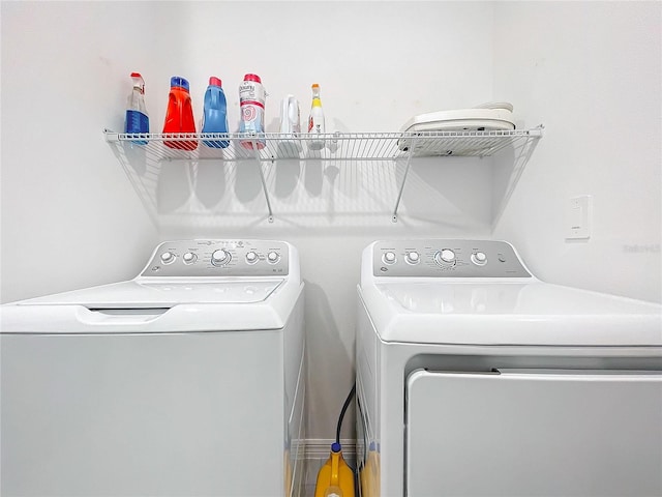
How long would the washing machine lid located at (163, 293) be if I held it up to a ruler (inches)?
around 25.2 in
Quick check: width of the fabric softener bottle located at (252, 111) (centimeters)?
around 8.1 cm
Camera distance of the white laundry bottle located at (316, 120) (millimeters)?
around 1245 mm
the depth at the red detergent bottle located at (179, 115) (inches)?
around 49.8 in
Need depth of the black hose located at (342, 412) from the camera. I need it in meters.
around 1.385 m
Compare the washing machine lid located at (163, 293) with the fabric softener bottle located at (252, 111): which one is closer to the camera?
the washing machine lid
